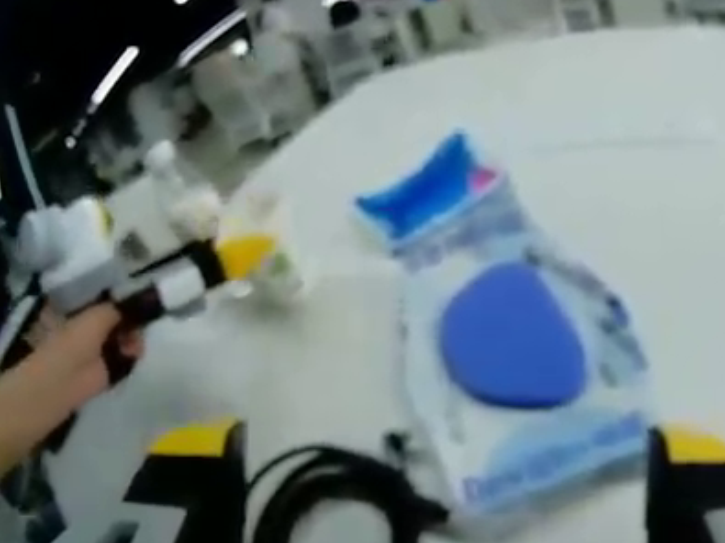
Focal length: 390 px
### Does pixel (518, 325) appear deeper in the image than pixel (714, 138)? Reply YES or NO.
NO

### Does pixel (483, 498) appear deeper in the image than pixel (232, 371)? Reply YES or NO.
NO

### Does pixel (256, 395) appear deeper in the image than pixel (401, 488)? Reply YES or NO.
YES

